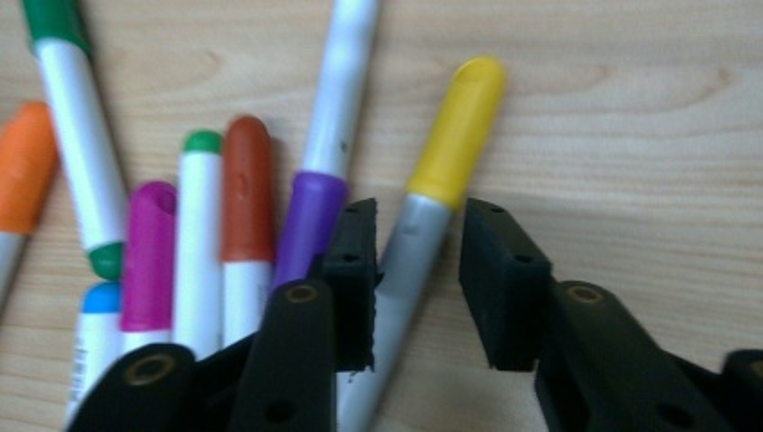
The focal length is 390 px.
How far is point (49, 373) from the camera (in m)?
0.134
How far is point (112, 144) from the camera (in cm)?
14.6
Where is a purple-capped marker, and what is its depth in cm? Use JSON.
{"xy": [150, 247], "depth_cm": 12.0}
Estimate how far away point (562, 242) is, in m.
0.115
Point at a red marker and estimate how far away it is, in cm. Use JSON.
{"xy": [247, 256], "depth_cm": 11.4}
